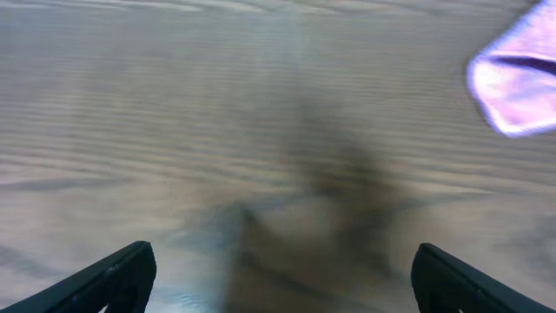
- What's the depth of point column 374, row 206 in this frame?
[A] 130 mm
[B] 188 mm
- [B] 188 mm
- Who's farther from the camera here, point column 16, row 208 or point column 138, row 246?
[A] point column 16, row 208
[B] point column 138, row 246
- [A] point column 16, row 208
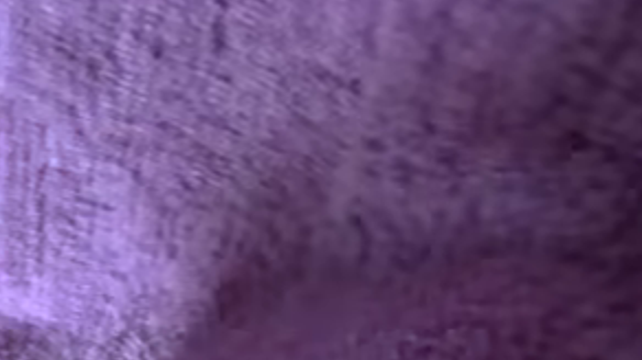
- What's the depth of point column 148, row 207 in this frame?
[A] 141 mm
[B] 98 mm
- [B] 98 mm
- Who's farther from the camera here, point column 253, row 214 or point column 640, row 341?
[A] point column 640, row 341
[B] point column 253, row 214
- [B] point column 253, row 214
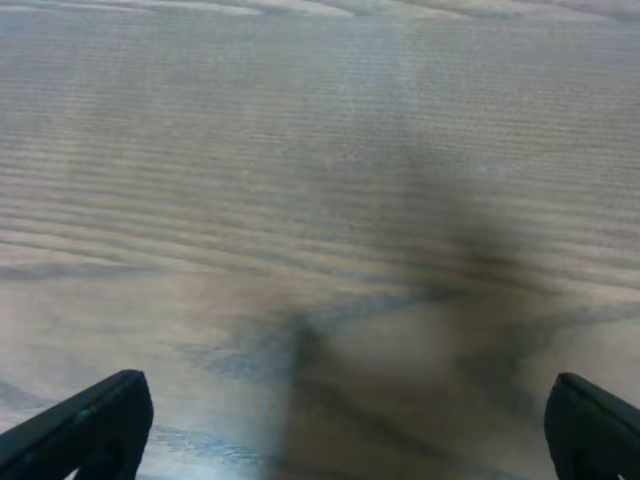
- What's the depth of point column 458, row 242 in this frame?
[A] 199 mm
[B] 294 mm
[C] 135 mm
[D] 91 mm
- [A] 199 mm
- Who's farther from the camera here, point column 566, row 356 or point column 386, row 52?
[A] point column 386, row 52
[B] point column 566, row 356
- [A] point column 386, row 52
